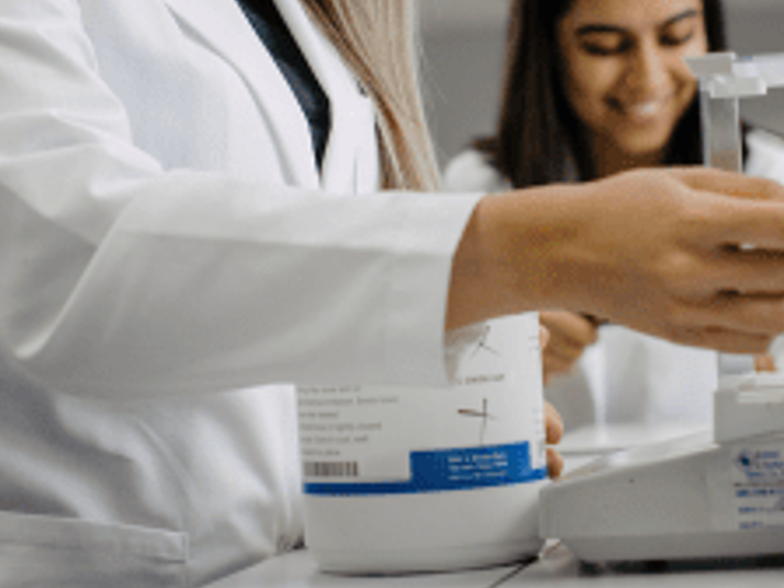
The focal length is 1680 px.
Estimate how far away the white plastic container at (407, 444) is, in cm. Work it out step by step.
Edge pixels: (458, 330), (458, 568)
Real size ≈ 12.5 cm
Size in pixels = 568 - 330 = 238 px
Distance from the camera = focal length * real size / size in pixels = 1680 * 12.5 / 238 = 88.2 cm
